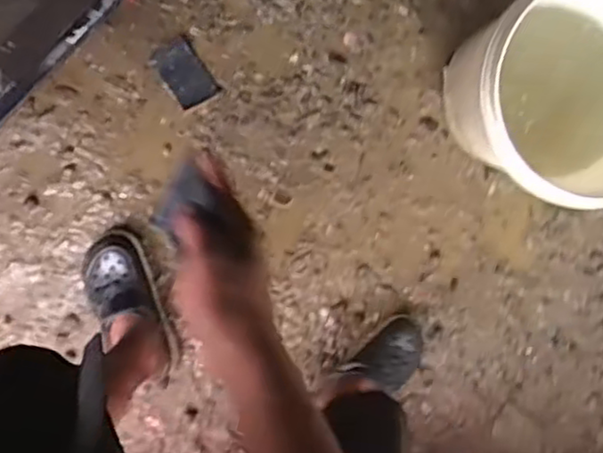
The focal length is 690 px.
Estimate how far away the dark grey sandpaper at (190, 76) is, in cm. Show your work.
Edges: (165, 43), (203, 102)
Actual size ≈ 11.9 cm
Size in pixels = √((203 - 165)² + (102 - 43)²) = 70 px
Depth = focal length · actual size / size in pixels = 690 · 11.9 / 70 = 117.3 cm
